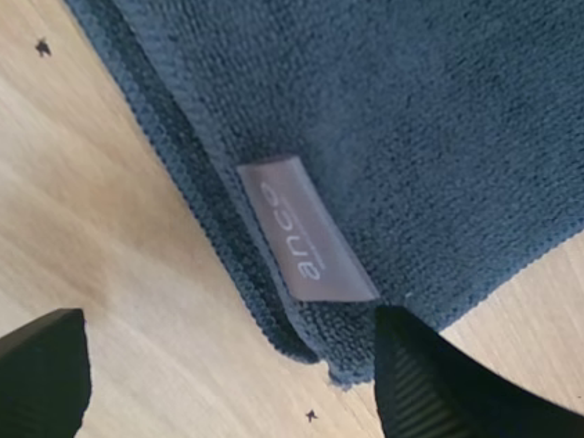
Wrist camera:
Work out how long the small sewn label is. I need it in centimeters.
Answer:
About 4.1 cm.
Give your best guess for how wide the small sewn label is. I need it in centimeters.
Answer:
About 1.7 cm.
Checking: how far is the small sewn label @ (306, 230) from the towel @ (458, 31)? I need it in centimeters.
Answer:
About 6.2 cm.
